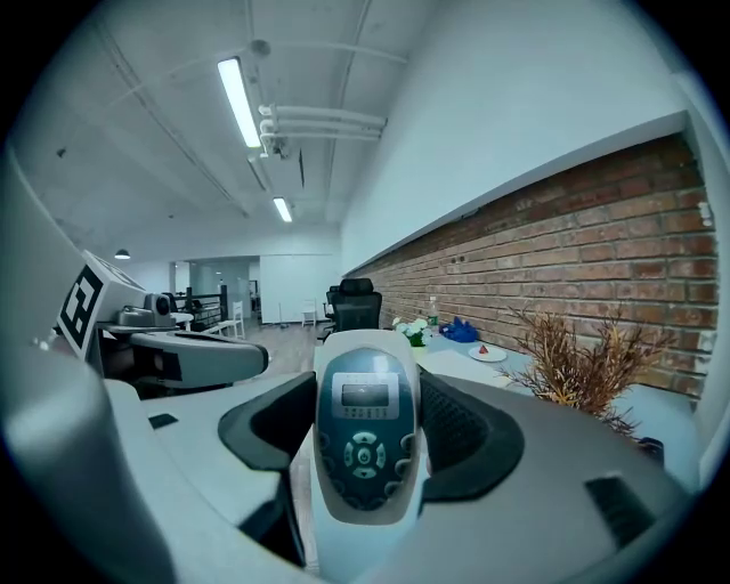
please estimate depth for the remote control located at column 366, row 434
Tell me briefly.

I'd say 0.07 metres.

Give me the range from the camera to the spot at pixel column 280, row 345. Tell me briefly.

3.00 metres from the camera.

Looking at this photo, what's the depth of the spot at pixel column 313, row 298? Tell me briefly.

4.71 metres, roughly.

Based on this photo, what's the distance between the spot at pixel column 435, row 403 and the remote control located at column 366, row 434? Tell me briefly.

About 0.04 metres, straight-line.

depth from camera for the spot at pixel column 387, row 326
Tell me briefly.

Around 2.05 metres.

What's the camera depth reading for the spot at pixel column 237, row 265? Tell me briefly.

The depth is 4.50 metres.

